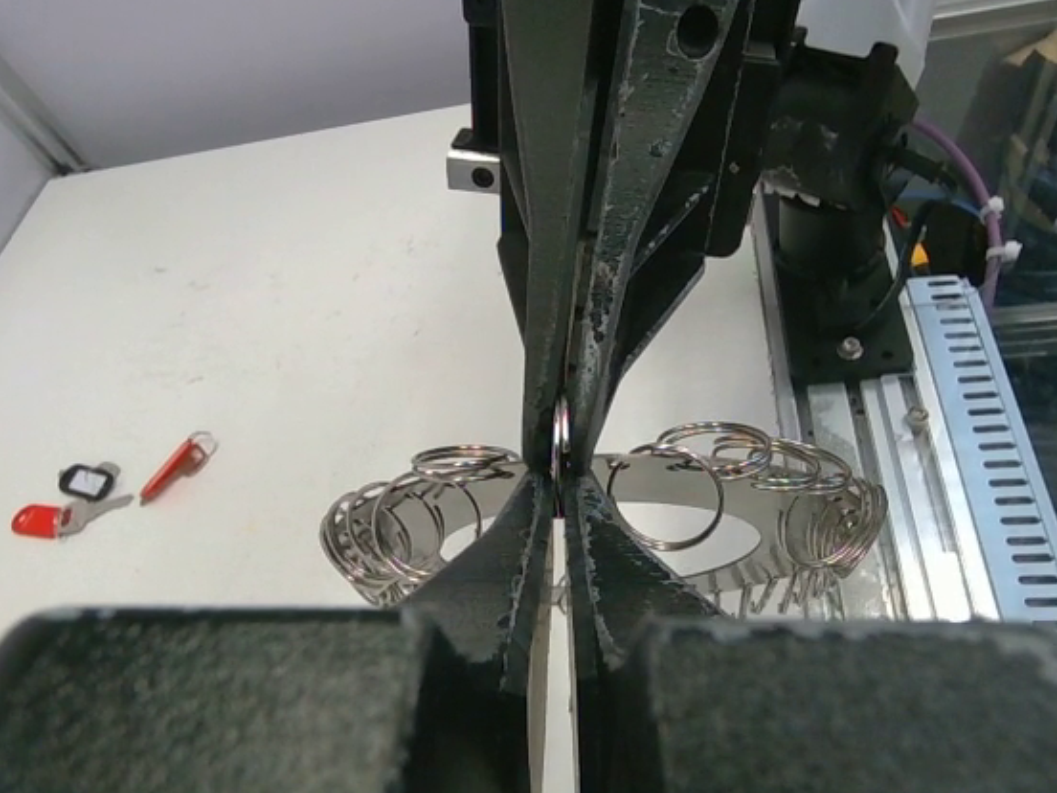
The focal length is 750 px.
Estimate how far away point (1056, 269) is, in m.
0.455
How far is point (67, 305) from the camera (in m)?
0.647
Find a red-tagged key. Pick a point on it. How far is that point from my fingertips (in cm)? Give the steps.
Where the fingertips would meet: pixel (564, 483), depth ≈ 14.9 cm
Red-tagged key: pixel (190, 456), depth ≈ 51.2 cm
Ahead = object depth − fingertip depth = 51.2 − 14.9 = 36.3 cm
Right of the fingertips ≈ -25.6 cm
Down from the fingertips ≈ 2.6 cm
Distance = √(ahead² + right² + down²) = √(36.3² + (-25.6)² + 2.6²) = 44.5 cm
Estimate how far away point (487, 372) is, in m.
0.501
